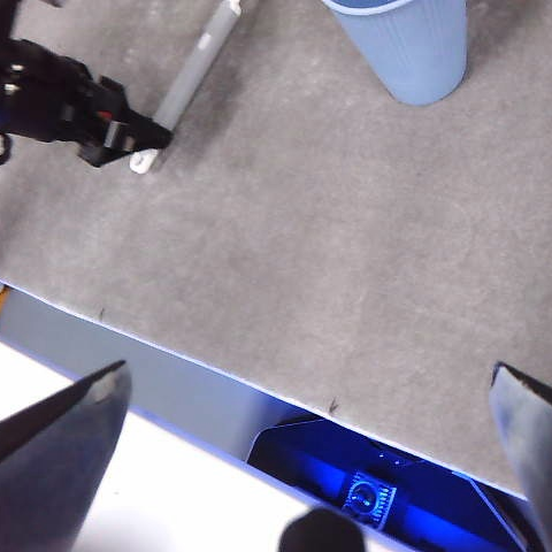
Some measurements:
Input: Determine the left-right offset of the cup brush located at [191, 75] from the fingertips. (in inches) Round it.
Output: Left: 4 in
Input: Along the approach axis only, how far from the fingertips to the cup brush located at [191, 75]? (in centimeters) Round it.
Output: Around 37 cm
